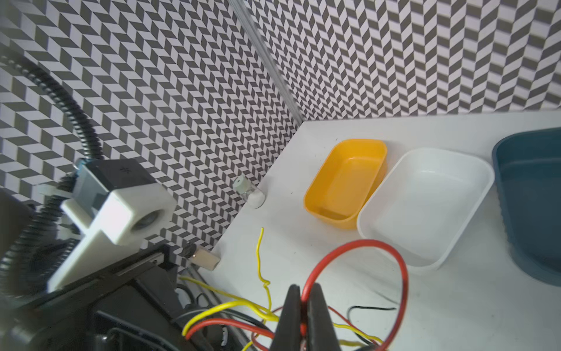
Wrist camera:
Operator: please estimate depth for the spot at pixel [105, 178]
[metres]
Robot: Maybe 0.113 metres.
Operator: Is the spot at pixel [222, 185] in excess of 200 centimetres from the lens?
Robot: no
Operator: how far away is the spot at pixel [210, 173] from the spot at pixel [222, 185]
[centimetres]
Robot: Just about 6.3 centimetres.
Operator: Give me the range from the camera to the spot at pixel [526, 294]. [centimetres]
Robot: Its depth is about 27.7 centimetres.
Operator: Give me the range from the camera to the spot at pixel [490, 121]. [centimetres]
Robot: The camera is 46.9 centimetres from the spot at pixel [490, 121].
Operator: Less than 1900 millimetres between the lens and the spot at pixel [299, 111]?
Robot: yes
